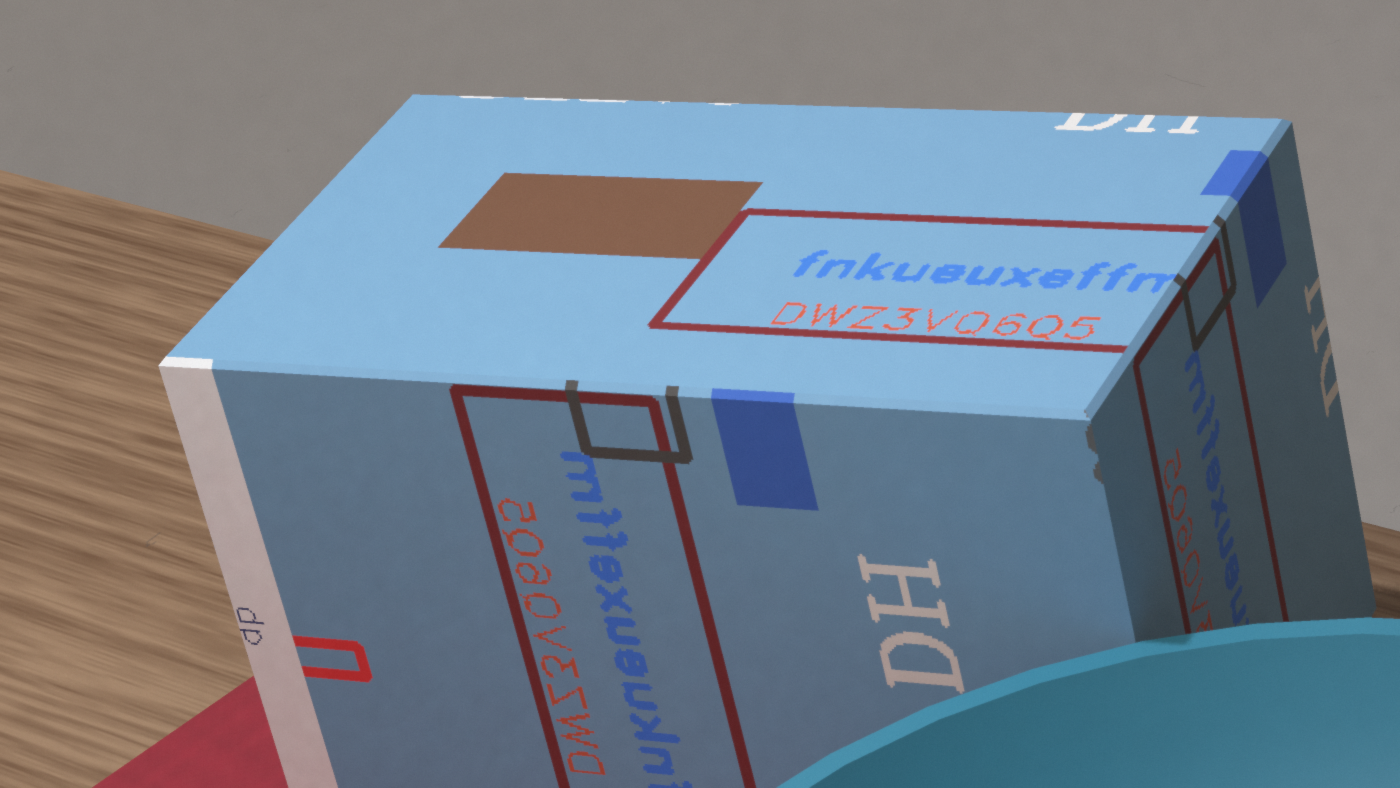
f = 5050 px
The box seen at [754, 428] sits five hundred forty-nine millimetres from the camera.
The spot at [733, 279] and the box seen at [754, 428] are twenty-seven millimetres apart.
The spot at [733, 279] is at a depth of five hundred seventy millimetres.
